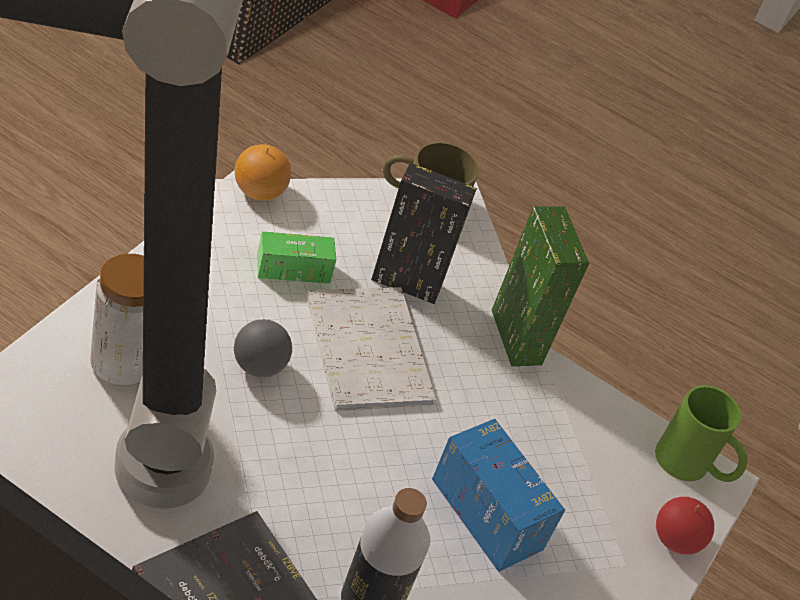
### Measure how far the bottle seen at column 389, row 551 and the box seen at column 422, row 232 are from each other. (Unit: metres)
It comes to 0.48 m.

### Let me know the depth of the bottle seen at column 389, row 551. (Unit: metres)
Depth: 1.27 m.

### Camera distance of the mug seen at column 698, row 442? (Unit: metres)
I'd estimate 1.55 m.

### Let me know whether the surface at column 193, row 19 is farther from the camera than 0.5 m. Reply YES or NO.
YES

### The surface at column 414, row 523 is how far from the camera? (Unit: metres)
Its depth is about 1.26 m.

